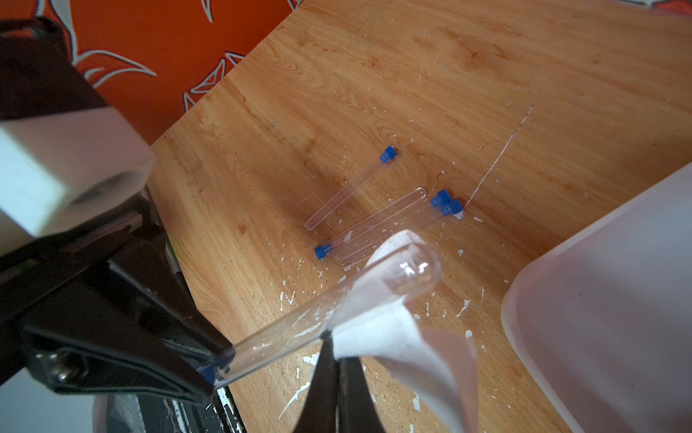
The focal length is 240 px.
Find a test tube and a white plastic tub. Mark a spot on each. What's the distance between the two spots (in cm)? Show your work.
Test tube: at (387, 155), depth ≈ 34.2 cm
White plastic tub: at (597, 305), depth ≈ 22.6 cm
Offset in the image plane ≈ 23.2 cm
Depth offset = 34.2 - 22.6 = 11.6 cm
Distance = sqrt(offset in the image plane^2 + depth offset^2) = sqrt(23.2^2 + 11.6^2) = 25.9 cm
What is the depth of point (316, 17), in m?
0.537
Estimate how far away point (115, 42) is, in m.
0.463
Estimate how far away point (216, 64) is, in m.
0.587
